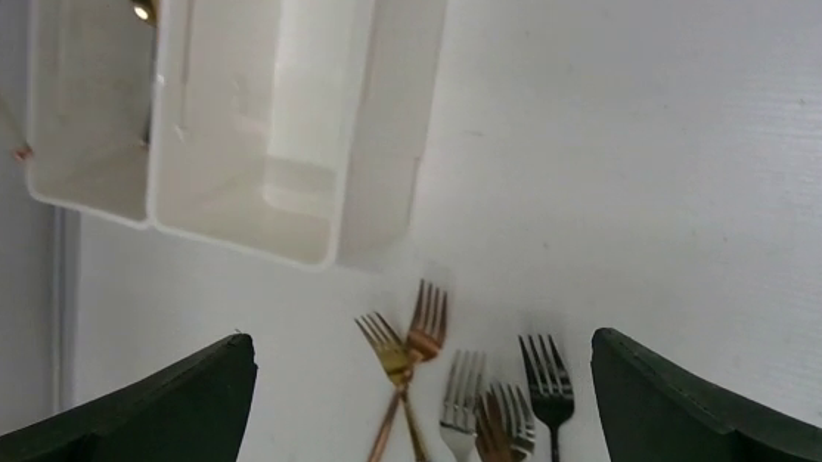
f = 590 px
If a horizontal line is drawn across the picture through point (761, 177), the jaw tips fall below it.
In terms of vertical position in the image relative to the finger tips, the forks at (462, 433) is further down.
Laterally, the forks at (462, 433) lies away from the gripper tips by 1.8 centimetres to the right.
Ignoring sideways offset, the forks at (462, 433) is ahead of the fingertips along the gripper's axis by 7.4 centimetres.
